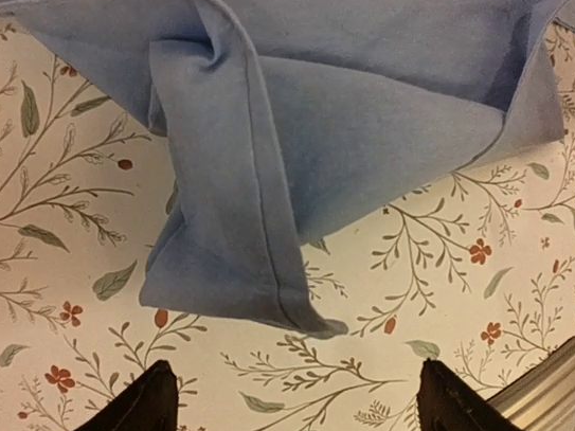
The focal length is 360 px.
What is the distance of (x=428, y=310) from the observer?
209 mm

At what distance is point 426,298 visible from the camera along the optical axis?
20.9cm

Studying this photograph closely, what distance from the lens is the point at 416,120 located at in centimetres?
14.5

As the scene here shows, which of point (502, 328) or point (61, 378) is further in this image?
point (502, 328)

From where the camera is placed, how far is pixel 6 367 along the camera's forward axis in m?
0.168

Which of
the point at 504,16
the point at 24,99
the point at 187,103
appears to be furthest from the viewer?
the point at 504,16

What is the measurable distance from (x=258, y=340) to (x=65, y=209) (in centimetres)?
12.9

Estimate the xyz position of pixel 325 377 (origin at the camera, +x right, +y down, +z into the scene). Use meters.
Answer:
(0.022, 0.097, 0.200)

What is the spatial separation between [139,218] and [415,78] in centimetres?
17.7

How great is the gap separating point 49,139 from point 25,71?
48mm

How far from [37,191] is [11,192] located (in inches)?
0.76

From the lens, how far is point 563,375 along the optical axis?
0.240 metres

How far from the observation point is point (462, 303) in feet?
0.701

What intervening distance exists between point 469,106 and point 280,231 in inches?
4.45

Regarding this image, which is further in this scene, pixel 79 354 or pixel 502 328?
pixel 502 328

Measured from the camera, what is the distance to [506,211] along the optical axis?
217 mm

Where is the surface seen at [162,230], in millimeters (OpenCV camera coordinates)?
(-65, 8, 181)

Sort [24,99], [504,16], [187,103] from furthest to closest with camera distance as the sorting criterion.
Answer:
[504,16] > [24,99] > [187,103]

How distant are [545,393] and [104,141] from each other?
38.7 centimetres

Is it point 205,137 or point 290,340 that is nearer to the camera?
point 205,137

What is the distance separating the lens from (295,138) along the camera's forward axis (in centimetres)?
14.1

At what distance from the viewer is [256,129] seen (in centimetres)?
12.1

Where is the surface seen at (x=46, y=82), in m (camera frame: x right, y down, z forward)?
(-0.140, -0.075, 0.166)
